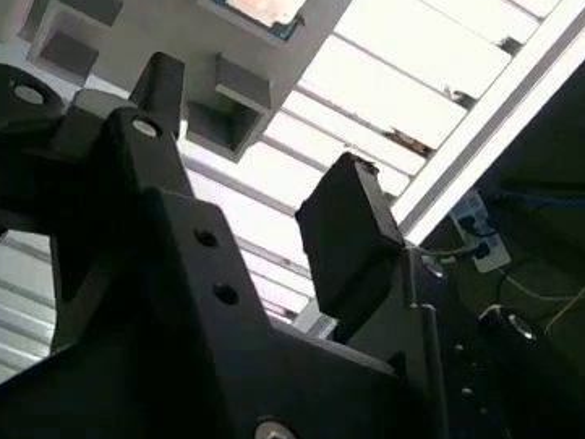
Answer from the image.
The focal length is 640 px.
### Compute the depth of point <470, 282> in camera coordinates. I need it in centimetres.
153.1

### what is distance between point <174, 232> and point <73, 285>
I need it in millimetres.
30

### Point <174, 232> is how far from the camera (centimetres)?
8.3

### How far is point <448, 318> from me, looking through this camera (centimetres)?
10.9

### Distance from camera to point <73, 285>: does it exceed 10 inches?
No.

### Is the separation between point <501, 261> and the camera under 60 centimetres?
No.

